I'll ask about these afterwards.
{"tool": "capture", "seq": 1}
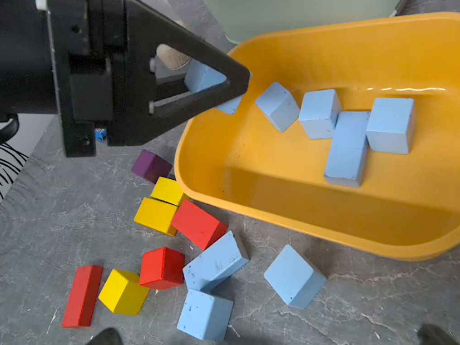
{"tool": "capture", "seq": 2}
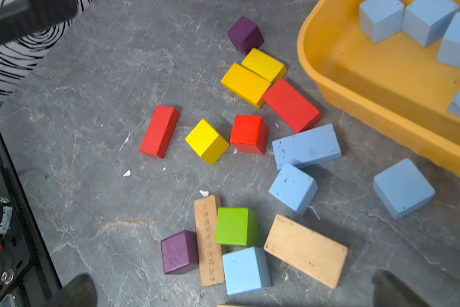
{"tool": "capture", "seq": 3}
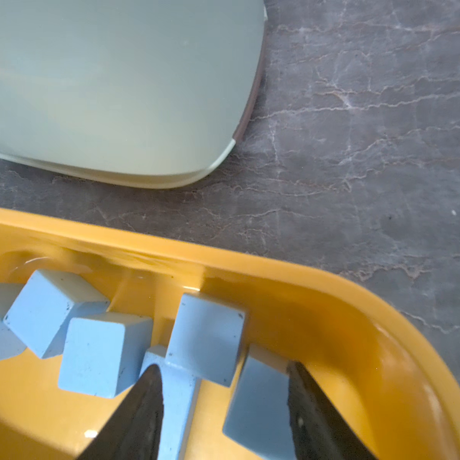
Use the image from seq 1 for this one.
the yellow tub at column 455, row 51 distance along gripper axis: 0.17 meters
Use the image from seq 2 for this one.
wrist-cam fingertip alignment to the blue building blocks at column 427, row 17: 0.17 meters to the right / 0.05 meters up
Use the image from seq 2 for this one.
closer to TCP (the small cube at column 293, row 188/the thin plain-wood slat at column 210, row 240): The small cube
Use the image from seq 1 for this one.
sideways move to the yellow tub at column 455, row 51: 0.13 meters to the right
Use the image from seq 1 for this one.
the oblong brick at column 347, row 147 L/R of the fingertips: Right
